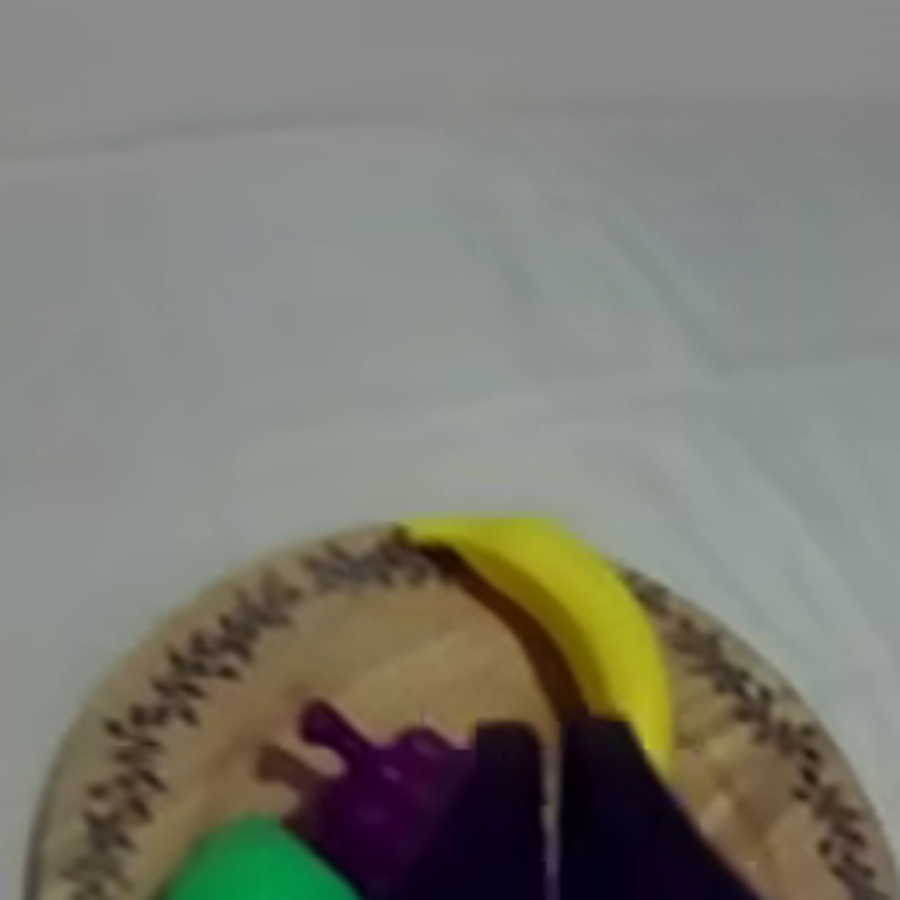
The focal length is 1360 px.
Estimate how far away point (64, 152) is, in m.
0.671
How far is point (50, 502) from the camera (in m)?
0.539
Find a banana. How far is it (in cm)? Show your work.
Pixel: (527, 558)
Edge pixels: (547, 635), (612, 566)
Span in the image = sqrt((612 - 547)^2 + (635 - 566)^2) = 95 px
Real span ≈ 3.7 cm
Distance from the camera = focal length * real span / span in the image = 1360 * 3.7 / 95 = 53.0 cm
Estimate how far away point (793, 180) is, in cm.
88.3
